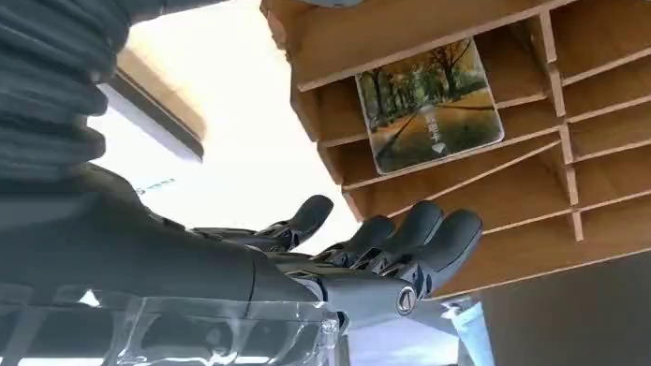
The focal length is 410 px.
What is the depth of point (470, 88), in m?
0.169
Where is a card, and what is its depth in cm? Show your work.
Pixel: (430, 112)
Edges: (367, 125), (489, 88)
Apparent size = √((489 − 367)² + (125 − 88)²) = 127 px
Real size ≈ 5.3 cm
Depth = focal length × real size ÷ apparent size = 410 × 5.3 ÷ 127 = 17.1 cm
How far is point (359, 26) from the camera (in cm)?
17.2
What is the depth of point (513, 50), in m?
0.187
